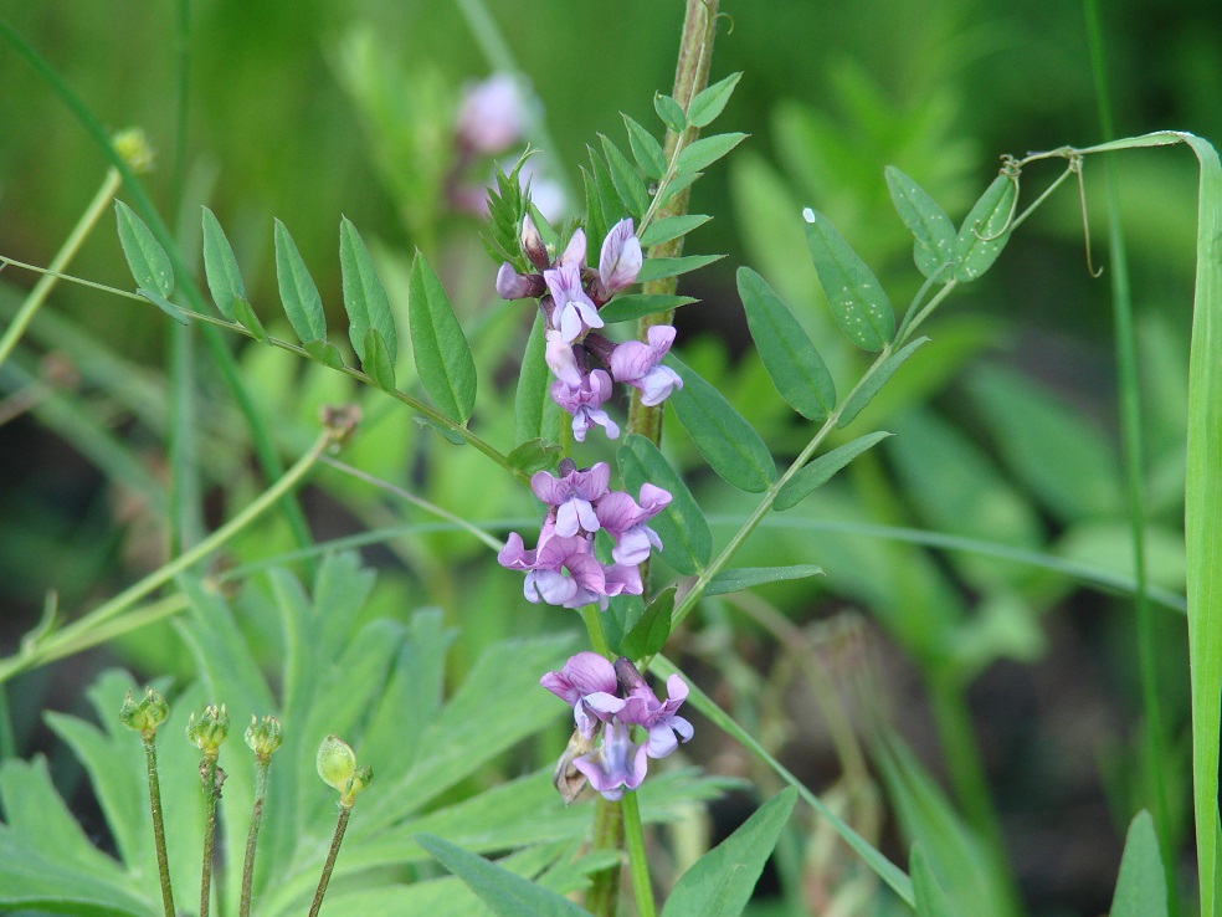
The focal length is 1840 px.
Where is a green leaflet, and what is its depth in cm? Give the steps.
Position in the image: (440, 344)
Edge pixels: (416, 252), (462, 424)
Size in the image = sqrt((462 - 416)^2 + (424 - 252)^2) = 178 px
Actual size: about 2.5 cm
Depth = focal length * actual size / size in the image = 1840 * 2.5 / 178 = 25.8 cm
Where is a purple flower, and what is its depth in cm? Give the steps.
Position in the image: (657, 713)
Edge pixels: (630, 664), (677, 747)
Size in the image = sqrt((677 - 630)^2 + (747 - 664)^2) = 95 px
Actual size: about 1.3 cm
Depth = focal length * actual size / size in the image = 1840 * 1.3 / 95 = 25.2 cm
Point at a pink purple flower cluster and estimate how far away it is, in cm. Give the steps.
Position in the image: (581, 323)
Edge pixels: (529, 216), (619, 433)
Size in the image = sqrt((619 - 529)^2 + (433 - 216)^2) = 235 px
Actual size: about 3.1 cm
Depth = focal length * actual size / size in the image = 1840 * 3.1 / 235 = 24.3 cm
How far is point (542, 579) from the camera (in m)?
0.24
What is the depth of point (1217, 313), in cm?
27.7
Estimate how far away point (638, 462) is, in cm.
26.3
